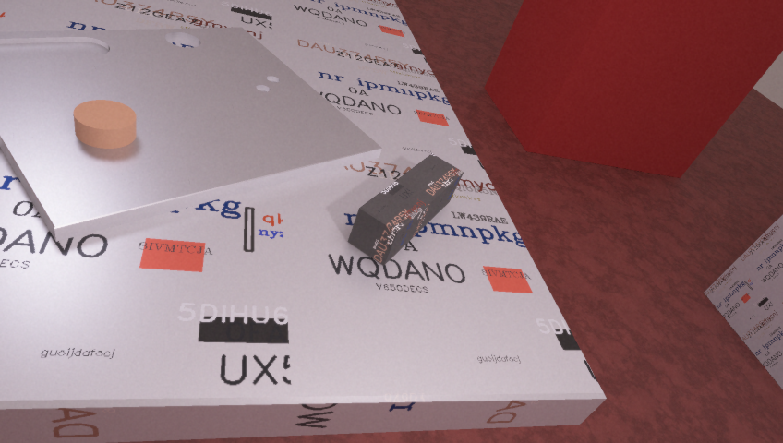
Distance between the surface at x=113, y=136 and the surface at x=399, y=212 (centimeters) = 15.2
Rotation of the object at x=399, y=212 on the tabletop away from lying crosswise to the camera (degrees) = 59
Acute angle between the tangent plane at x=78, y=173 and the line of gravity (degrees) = 90
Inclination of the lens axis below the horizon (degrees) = 37
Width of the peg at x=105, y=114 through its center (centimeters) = 2.9
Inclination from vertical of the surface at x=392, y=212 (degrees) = 90
